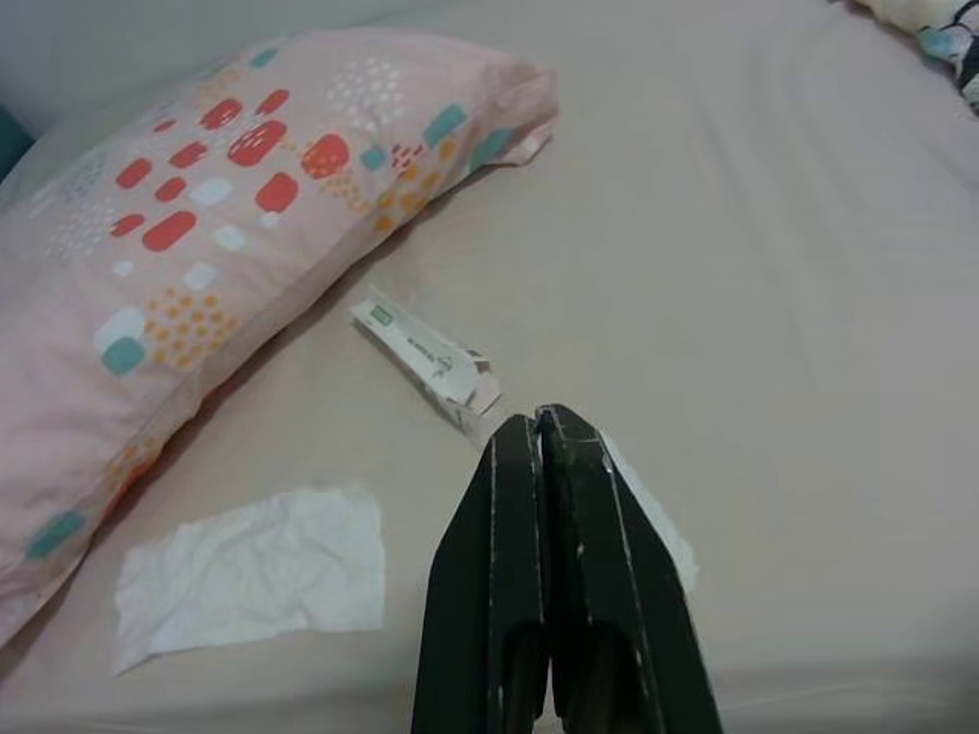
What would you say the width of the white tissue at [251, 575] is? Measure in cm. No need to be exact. Around 9 cm, I'd say.
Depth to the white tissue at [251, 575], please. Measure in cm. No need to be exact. The camera is 40 cm from the white tissue at [251, 575].
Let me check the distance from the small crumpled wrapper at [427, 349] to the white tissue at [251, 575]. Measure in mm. Around 185 mm, point to point.
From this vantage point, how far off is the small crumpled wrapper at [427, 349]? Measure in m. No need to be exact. That's 0.43 m.
